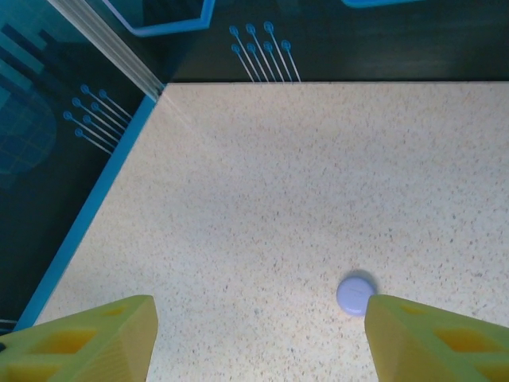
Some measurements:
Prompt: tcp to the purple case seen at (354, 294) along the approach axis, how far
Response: 8.8 in

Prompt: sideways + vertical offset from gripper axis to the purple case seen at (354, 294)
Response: 4.8 in to the right, 8.3 in down

